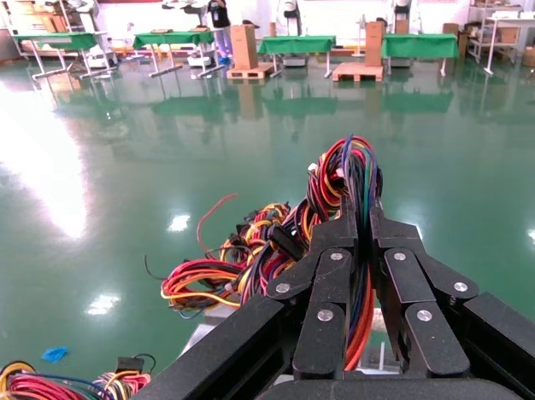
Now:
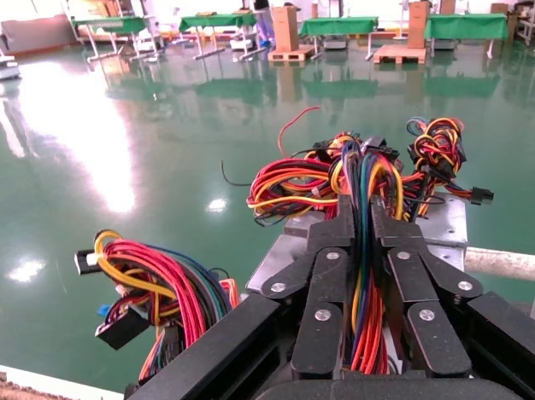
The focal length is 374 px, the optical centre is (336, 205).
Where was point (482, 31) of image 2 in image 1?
[435, 51]
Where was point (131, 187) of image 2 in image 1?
[82, 215]
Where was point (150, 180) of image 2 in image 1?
[104, 206]
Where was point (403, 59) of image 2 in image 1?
[361, 77]
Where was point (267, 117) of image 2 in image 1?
[228, 135]
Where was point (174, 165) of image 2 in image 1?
[130, 189]
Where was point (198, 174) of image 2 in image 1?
[156, 198]
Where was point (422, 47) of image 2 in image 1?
[379, 65]
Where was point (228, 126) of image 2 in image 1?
[187, 147]
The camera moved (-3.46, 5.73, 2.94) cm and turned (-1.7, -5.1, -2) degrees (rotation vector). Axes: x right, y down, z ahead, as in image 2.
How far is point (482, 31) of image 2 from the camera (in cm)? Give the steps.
Same point in image 1: (435, 51)
Lens distortion: small
With the camera's turn undone = (435, 51) rotated by (1.7, 5.1, 2) degrees = (479, 37)
Shift in y = 37 - 31 = 6 px, too small to triangulate
Depth ≈ 550.9 cm
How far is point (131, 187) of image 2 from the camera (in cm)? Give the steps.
Same point in image 1: (82, 215)
Lens distortion: small
With the camera's turn undone = (82, 215) rotated by (1.7, 5.1, 2) degrees = (128, 196)
Shift in y = 196 - 187 = 9 px, too small to triangulate
Depth ≈ 251.9 cm
